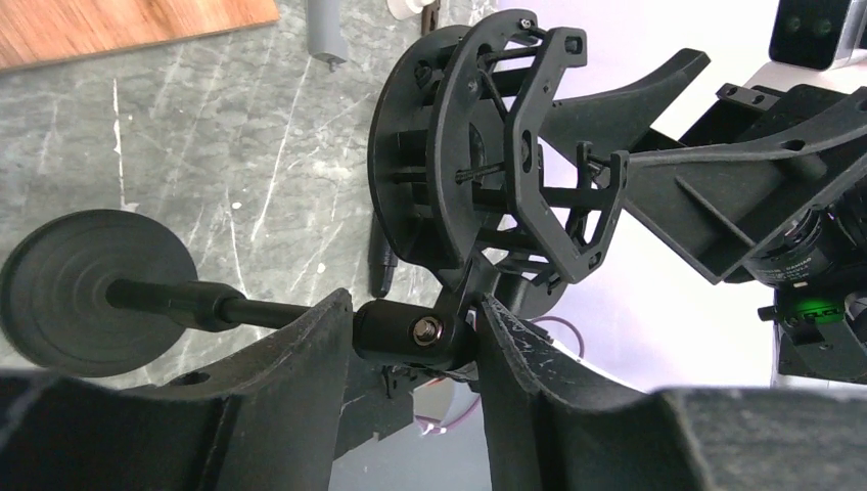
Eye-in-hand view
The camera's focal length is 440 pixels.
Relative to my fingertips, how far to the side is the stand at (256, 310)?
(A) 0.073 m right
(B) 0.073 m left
B
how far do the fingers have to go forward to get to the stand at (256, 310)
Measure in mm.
21 mm.
